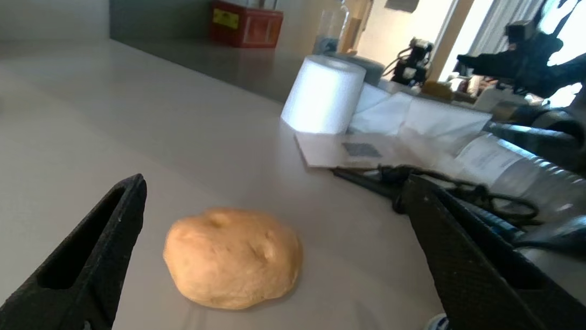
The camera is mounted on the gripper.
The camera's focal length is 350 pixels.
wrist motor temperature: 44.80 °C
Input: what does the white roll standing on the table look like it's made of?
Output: It looks like it's made of paper.
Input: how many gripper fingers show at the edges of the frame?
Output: two fingers
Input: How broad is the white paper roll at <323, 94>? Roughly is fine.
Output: 0.09 meters
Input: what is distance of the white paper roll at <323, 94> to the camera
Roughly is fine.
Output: 0.48 meters
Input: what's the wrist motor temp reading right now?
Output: The wrist motor is reading 44.80 °C.
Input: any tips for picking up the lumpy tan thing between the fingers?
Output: Close the jaws gently around its sides, since it could be soft and squash easily.
